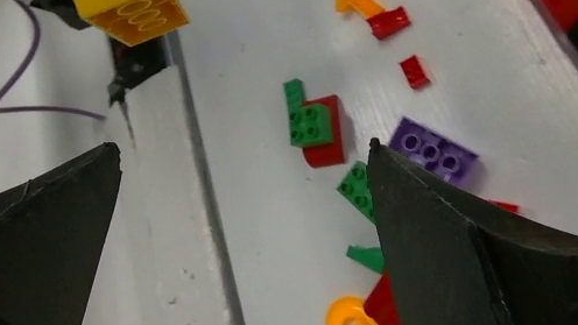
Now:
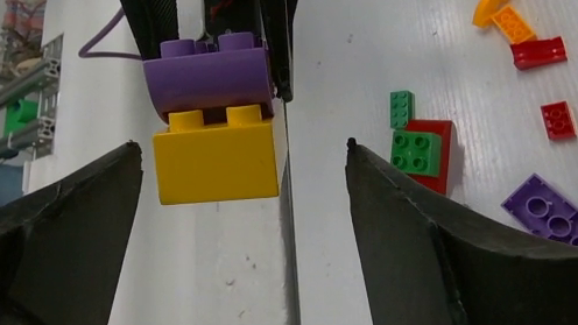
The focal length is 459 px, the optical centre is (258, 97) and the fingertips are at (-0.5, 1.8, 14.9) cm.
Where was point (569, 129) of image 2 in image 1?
[423, 76]
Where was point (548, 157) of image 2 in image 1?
[413, 103]
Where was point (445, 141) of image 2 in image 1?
[334, 112]
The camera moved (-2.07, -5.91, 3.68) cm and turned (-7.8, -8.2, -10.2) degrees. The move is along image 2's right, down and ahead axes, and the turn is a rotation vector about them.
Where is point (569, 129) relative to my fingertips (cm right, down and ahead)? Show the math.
In image 1: (423, 76)
Lens distortion: small
Corrected for the turn = (423, 76) rotated by (7.8, 8.2, 10.2) degrees = (511, 48)
Parallax in y = 48 − 129 = -81 px
Pixels from centre = 48 − 97 = -49 px
Depth = (focal length × move down − pixels from centre × move ahead) / parallax = (459 × (-5.91) − (-49) × 3.68) / (-81) = (-2712.69 − (-180.32)) / (-81) = -2532.37 / (-81) = 31.3 cm
Right of the camera ≈ 21.5 cm
Down from the camera ≈ 2.2 cm
From the fingertips = (right, down, depth) − fingertips = (21.5, 2.2, 31.3) − (-0.5, 1.8, 14.9) = (22.0, 0.4, 16.4) cm
If I closed now, would that point be between the fingertips? no
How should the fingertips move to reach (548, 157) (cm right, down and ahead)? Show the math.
In image 1: (413, 103)
Lens distortion: small
Corrected for the turn = (413, 103) rotated by (7.8, 8.2, 10.2) degrees = (493, 74)
Parallax in y = 74 − 157 = -83 px
Pixels from centre = 74 − 97 = -23 px
Depth = (focal length × move down − pixels from centre × move ahead) / parallax = (459 × (-5.91) − (-23) × 3.68) / (-83) = (-2712.69 − (-84.64)) / (-83) = -2628.05 / (-83) = 31.7 cm
Right of the camera ≈ 20.3 cm
Down from the camera ≈ 4.2 cm
From the fingertips = (right, down, depth) − fingertips = (20.3, 4.2, 31.7) − (-0.5, 1.8, 14.9) = (20.8, 2.4, 16.8) cm
If I closed now, would that point be between the fingertips? no
